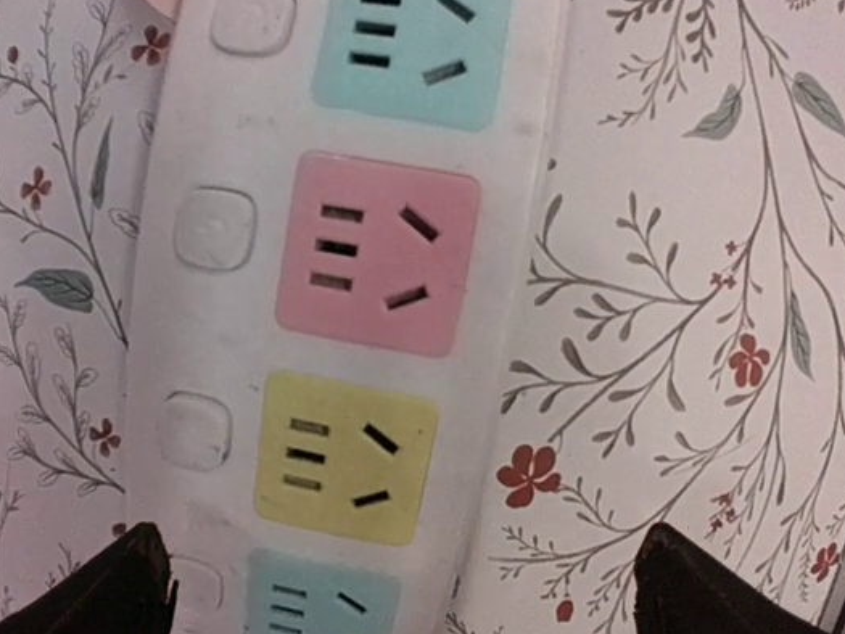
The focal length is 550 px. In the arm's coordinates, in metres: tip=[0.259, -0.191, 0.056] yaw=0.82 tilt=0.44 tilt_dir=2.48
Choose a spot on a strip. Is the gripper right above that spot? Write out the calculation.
Strip: at (359, 274)
Where the gripper would land: (405, 537)
Error right in the image ≈ -0.008 m
Error up in the image ≈ 0.054 m
Image right, in the arm's axes = (cos(yaw), sin(yaw)) = (cos(0.82), sin(0.82)) = (0.682, 0.731)
Image up, in the arm's axes = (-sin(yaw), cos(yaw)) = (-0.731, 0.682)
Move = error right × image right + error up × image up = -0.008 × (0.682, 0.731) + 0.054 × (-0.731, 0.682) = (-0.045, 0.031) m
Goal = tip + move = (0.259, -0.191) + (-0.045, 0.031) = (0.214, -0.160) m
Distance to move = √((-0.045)² + 0.031²) = 0.055 m
Lined up (within 0.02 m)? 0.055 ≥ 0.02, so no
